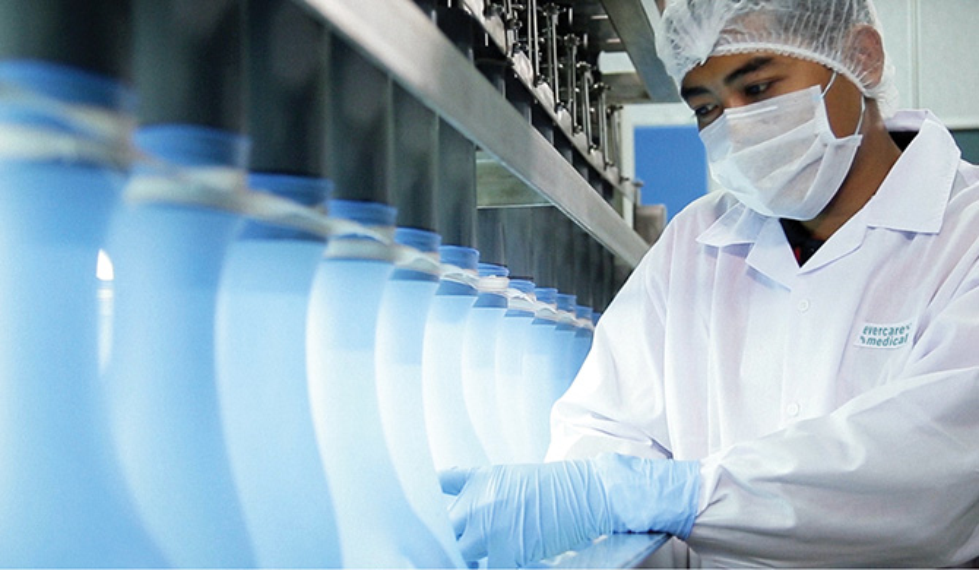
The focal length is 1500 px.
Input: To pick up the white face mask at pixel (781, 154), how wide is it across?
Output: 14 centimetres
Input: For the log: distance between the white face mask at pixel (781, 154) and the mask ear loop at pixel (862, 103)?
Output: 11 centimetres
